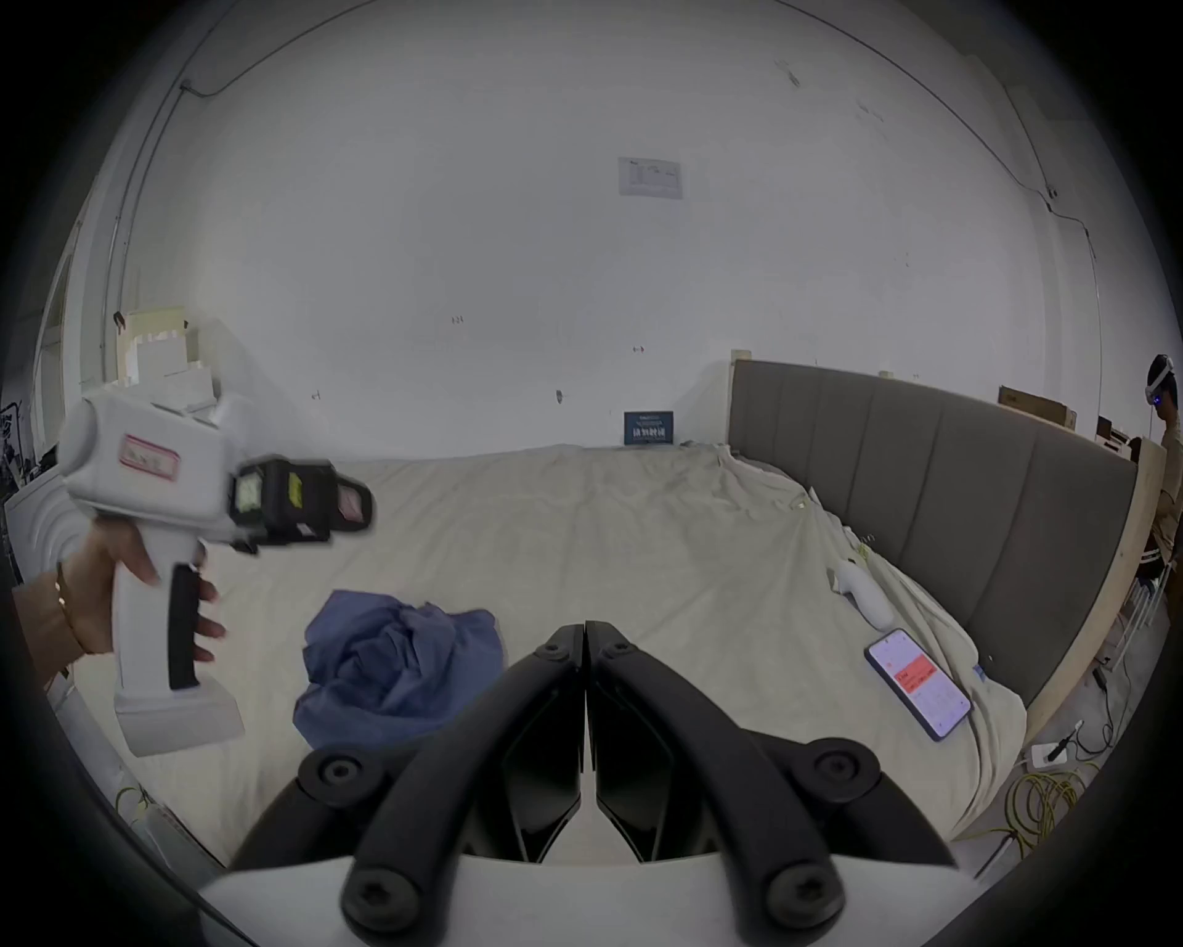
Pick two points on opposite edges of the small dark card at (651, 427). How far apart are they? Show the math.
Real size ≈ 17.3 cm
Endpoints: (624, 428), (672, 427)
Size in pixels = √((672 - 624)² + (428 - 427)²) = 48 px
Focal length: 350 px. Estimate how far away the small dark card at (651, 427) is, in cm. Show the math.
Depth = focal length × real size / size in pixels = 350 × 17.3 / 48 = 126.1 cm
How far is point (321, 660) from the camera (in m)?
0.23
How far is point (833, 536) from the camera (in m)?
0.51
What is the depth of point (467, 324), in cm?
105.5
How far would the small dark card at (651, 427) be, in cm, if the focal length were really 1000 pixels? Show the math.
Depth = focal length × real size / size in pixels = 1000 × 17.3 / 48 = 360.4 cm
